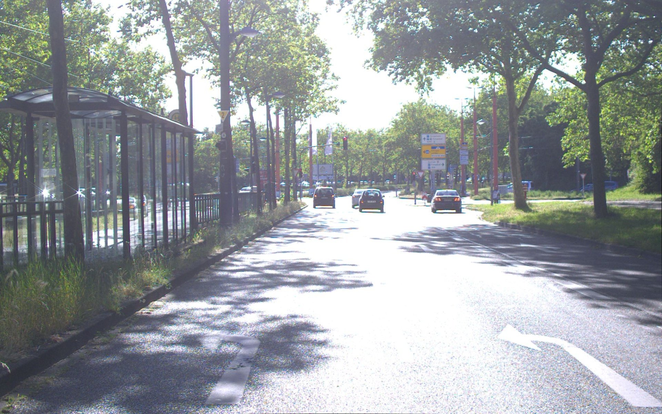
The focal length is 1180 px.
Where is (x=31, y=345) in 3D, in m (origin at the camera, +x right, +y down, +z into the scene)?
(-2.42, 1.15, 9.61)

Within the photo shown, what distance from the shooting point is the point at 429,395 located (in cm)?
863

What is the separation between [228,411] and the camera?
793 centimetres

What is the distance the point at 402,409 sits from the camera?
8.10 meters

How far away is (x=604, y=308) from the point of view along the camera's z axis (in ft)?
48.9

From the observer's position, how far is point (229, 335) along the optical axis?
11923mm

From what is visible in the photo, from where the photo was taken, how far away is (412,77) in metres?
58.7

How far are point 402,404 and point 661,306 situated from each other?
25.5ft

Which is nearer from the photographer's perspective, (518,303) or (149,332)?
(149,332)

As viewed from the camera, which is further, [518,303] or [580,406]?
[518,303]

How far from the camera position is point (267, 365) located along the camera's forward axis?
32.7ft

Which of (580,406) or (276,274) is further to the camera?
(276,274)

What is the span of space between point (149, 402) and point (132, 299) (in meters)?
5.77

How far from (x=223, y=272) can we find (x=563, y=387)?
12244 millimetres

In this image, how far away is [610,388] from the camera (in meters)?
9.05

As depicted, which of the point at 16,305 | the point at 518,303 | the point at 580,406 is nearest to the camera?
the point at 580,406

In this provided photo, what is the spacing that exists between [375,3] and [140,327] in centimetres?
4902

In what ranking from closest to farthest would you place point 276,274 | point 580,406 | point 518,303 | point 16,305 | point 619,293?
point 580,406
point 16,305
point 518,303
point 619,293
point 276,274

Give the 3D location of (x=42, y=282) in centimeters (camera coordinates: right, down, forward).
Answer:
(-241, 67, 993)

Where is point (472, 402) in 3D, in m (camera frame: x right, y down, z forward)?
(1.02, 1.40, 8.35)

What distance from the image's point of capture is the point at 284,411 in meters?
7.89

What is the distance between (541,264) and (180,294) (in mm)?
9330

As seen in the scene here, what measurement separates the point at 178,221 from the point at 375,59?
118ft
